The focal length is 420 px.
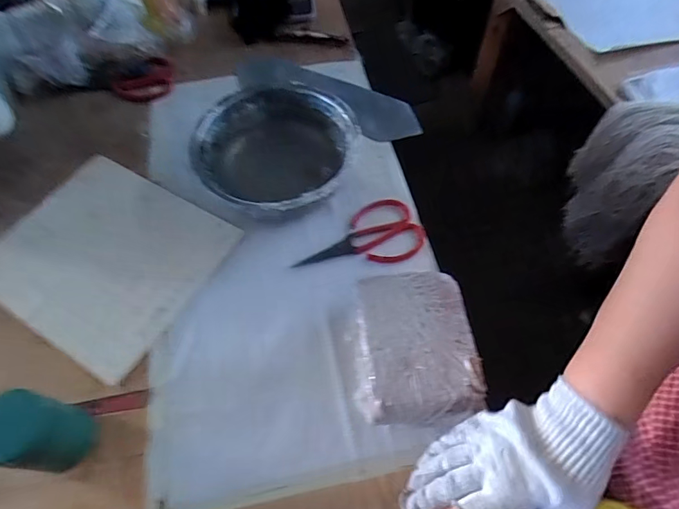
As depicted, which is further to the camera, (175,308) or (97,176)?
(97,176)

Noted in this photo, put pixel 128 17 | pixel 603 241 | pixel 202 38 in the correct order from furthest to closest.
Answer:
pixel 603 241, pixel 202 38, pixel 128 17

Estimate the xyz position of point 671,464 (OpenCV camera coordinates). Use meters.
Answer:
(0.277, 0.175, 0.352)

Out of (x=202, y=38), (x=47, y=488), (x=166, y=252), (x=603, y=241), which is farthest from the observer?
(x=603, y=241)

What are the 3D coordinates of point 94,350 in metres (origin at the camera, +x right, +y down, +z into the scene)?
(-0.289, 0.113, 0.498)

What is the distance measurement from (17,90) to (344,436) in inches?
30.32

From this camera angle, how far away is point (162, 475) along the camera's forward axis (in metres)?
0.42

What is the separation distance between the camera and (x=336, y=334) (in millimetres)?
497

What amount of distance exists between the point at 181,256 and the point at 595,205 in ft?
2.93

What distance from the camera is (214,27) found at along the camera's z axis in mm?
850

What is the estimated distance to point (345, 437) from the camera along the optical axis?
1.448 ft

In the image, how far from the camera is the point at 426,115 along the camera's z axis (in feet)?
5.39

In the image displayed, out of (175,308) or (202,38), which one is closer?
(175,308)

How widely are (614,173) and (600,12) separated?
51.5 centimetres

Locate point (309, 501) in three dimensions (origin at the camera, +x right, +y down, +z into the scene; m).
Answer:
(-0.029, 0.243, 0.415)

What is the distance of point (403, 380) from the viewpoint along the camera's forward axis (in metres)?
0.41

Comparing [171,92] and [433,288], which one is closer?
[433,288]

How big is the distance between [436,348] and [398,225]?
0.20 m

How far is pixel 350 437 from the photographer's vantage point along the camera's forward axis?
44.1 cm

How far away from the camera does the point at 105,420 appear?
17.94 inches

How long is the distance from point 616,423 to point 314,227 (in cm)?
40.6

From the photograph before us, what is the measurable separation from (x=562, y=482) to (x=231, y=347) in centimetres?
34.6

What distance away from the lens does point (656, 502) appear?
383mm
